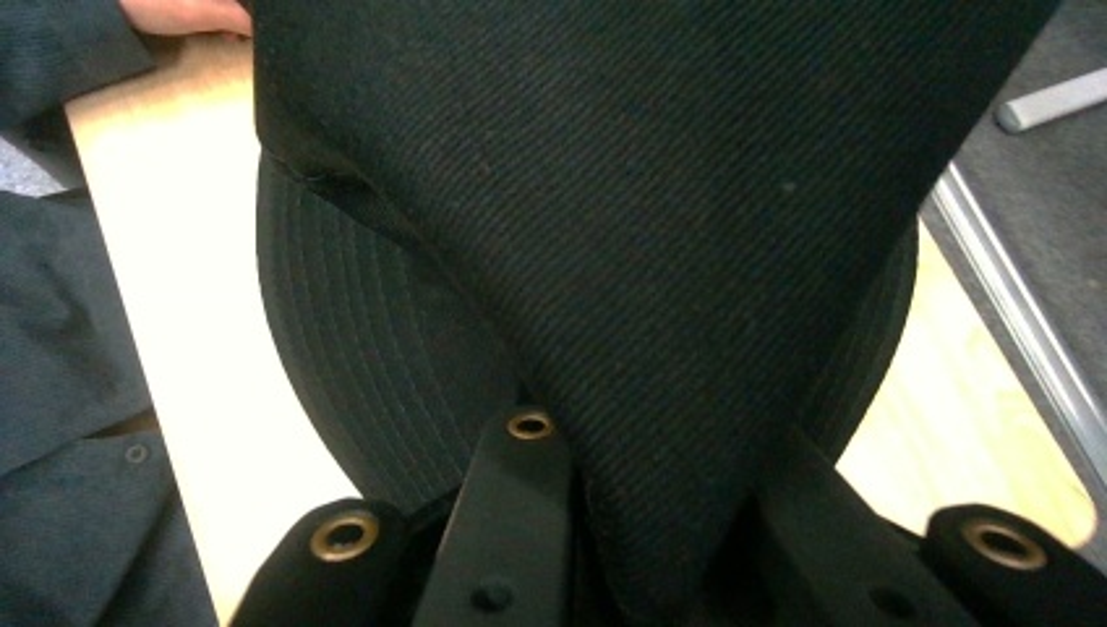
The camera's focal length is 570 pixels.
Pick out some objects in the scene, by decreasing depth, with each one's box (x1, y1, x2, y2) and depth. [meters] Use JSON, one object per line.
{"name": "metal bar", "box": [995, 68, 1107, 133], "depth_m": 1.190}
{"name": "metal bar", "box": [932, 165, 1107, 494], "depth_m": 1.093}

